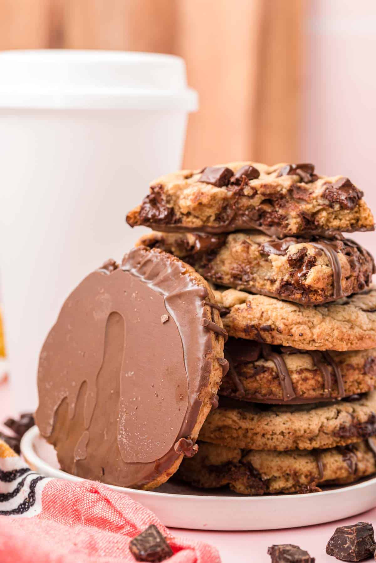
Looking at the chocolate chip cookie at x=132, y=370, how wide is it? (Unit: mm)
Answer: Around 83 mm across.
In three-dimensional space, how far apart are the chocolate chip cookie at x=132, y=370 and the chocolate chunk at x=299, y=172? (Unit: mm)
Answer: Around 97 mm, point to point.
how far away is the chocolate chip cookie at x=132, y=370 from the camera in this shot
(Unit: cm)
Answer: Roughly 36.2 cm from the viewpoint.
